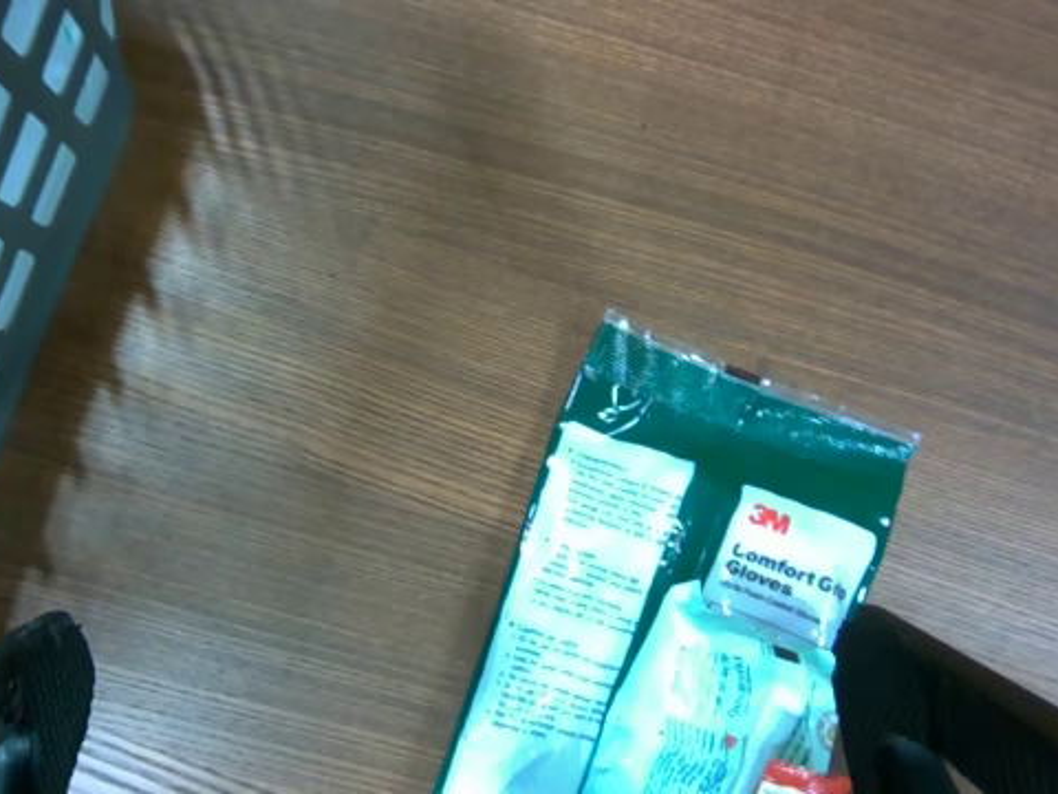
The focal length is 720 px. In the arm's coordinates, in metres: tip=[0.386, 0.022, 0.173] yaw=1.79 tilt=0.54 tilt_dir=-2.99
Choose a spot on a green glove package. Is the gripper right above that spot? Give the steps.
Green glove package: pixel (710, 517)
Going straight down, the gripper lands at: (444, 525)
Offset right in the picture: about 0.102 m
Offset up in the picture: about 0.005 m
Picture right, in the arm's axes = (cos(yaw), sin(yaw)) = (cos(1.79), sin(1.79)) = (-0.217, 0.976)
Picture up, in the arm's axes = (-sin(yaw), cos(yaw)) = (-0.976, -0.217)
Move = offset right * picture right + offset up * picture up = 0.102 * (-0.217, 0.976) + 0.005 * (-0.976, -0.217) = (-0.027, 0.098) m
Target = tip + move = (0.386, 0.022) + (-0.027, 0.098) = (0.359, 0.120) m
Length of the move = sqrt((-0.027)^2 + 0.098^2) = 0.102 m
Lined up (within 0.02 m)? 0.102 >= 0.02, so no
